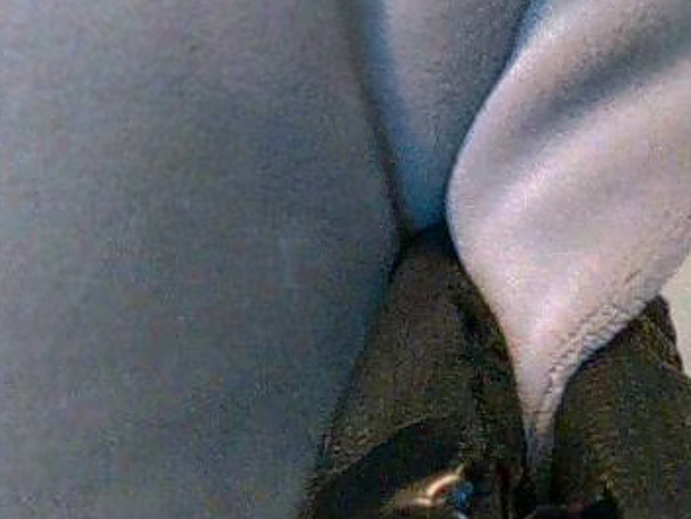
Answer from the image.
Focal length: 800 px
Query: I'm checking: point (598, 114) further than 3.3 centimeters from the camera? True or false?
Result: True.
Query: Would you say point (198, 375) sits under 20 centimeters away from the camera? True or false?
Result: True.
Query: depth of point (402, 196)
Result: 8.3 centimeters.
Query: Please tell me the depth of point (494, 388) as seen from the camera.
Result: 6.6 centimeters.
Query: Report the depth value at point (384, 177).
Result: 8.1 centimeters.
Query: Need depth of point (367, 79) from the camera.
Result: 7.7 centimeters.
